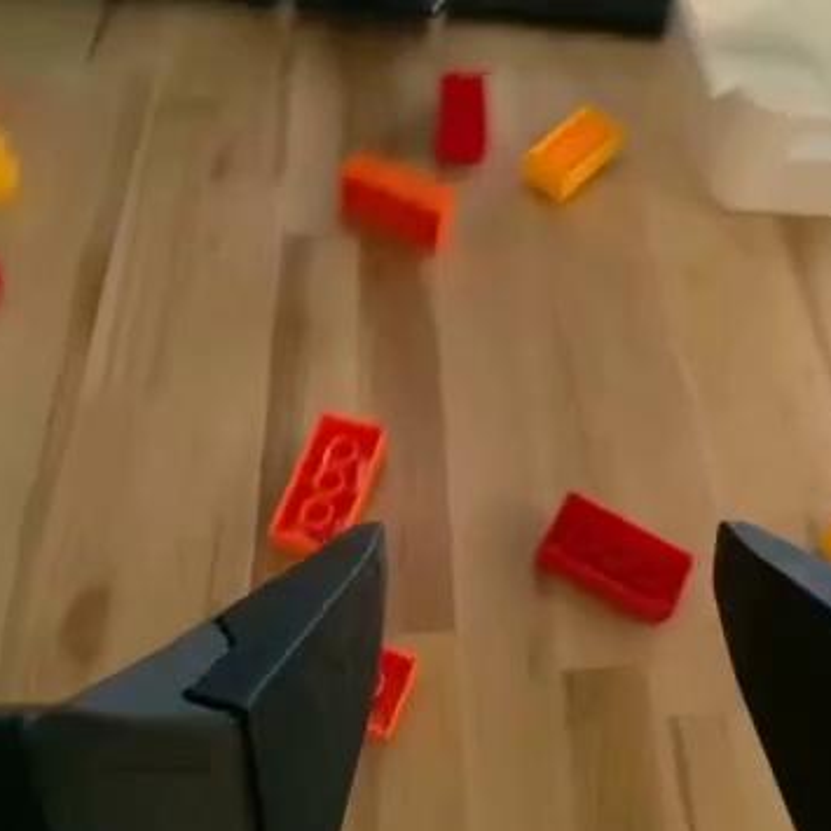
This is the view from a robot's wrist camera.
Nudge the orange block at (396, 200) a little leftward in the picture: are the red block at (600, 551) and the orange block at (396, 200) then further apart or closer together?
further apart
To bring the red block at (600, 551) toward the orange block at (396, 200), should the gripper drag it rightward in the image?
no
